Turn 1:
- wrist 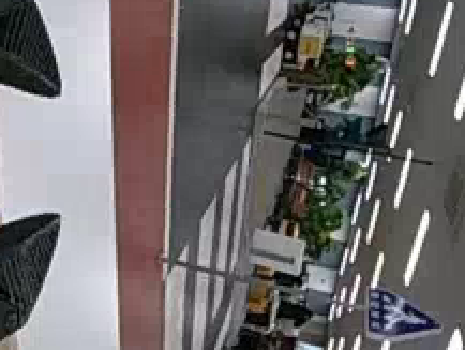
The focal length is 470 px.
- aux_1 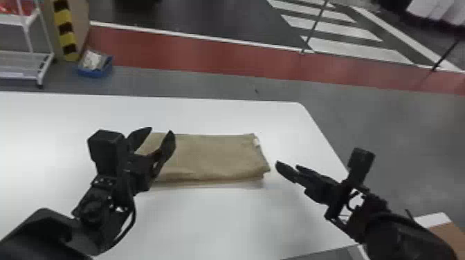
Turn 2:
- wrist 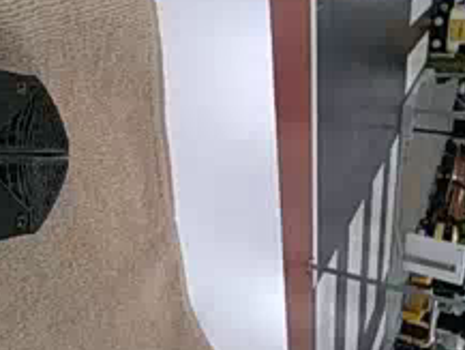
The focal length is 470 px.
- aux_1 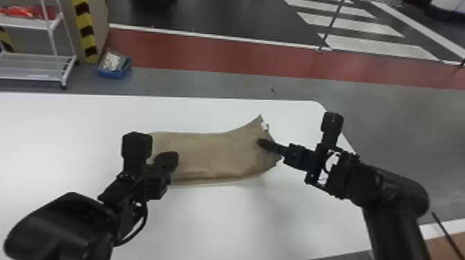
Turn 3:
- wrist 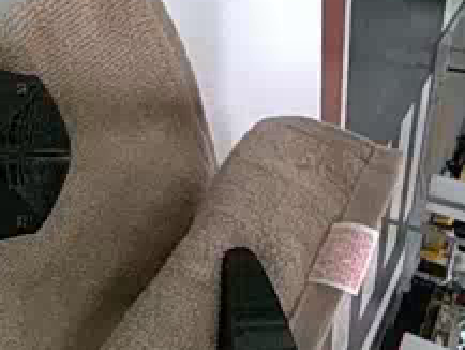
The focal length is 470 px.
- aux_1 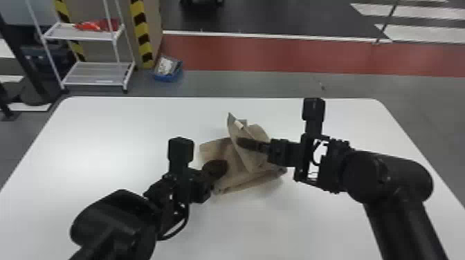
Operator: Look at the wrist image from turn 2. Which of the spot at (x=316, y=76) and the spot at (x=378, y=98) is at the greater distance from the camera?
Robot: spot at (x=378, y=98)
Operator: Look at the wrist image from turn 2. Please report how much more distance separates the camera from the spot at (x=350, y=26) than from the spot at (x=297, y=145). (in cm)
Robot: 72
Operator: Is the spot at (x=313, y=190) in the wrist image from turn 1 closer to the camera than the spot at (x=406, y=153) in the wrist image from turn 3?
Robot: no
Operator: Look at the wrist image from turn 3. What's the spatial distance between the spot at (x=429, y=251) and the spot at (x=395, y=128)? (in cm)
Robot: 456
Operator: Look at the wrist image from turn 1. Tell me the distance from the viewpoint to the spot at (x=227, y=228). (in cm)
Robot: 635
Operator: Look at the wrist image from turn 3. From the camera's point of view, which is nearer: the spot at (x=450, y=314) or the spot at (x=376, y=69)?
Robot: spot at (x=376, y=69)
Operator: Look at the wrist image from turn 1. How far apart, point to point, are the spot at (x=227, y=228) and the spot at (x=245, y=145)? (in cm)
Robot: 121
